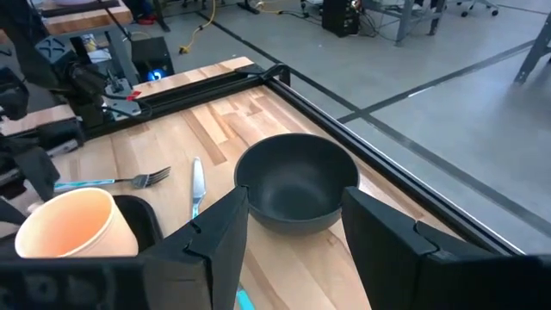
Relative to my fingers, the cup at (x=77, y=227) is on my left.
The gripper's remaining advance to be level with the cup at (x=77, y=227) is 15 centimetres.
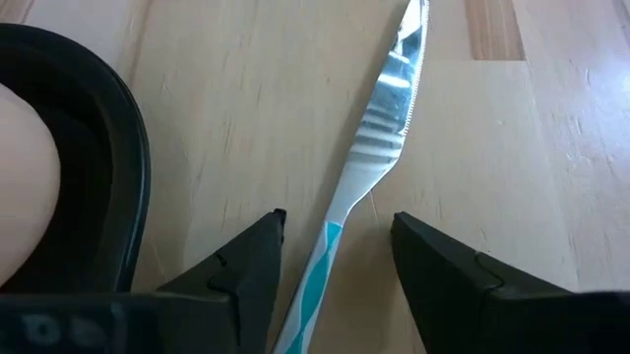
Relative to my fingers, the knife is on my right.
